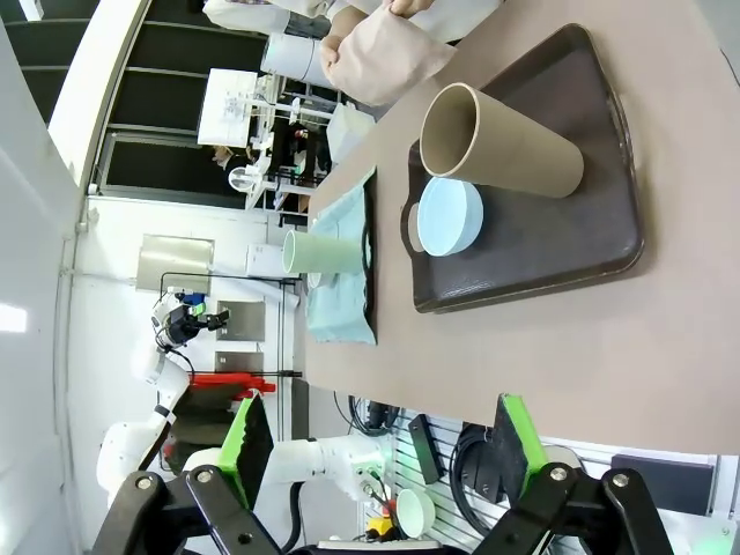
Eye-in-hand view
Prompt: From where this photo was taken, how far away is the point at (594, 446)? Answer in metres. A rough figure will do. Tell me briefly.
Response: Depth: 0.5 m.

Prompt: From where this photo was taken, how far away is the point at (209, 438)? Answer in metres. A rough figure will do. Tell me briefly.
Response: Depth: 3.6 m.

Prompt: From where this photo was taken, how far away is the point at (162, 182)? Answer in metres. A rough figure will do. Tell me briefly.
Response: Depth: 4.0 m.

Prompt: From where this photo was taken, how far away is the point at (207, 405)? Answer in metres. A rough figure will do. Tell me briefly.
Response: Depth: 3.9 m.

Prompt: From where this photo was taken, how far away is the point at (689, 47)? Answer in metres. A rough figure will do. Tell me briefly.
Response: Depth: 0.3 m.

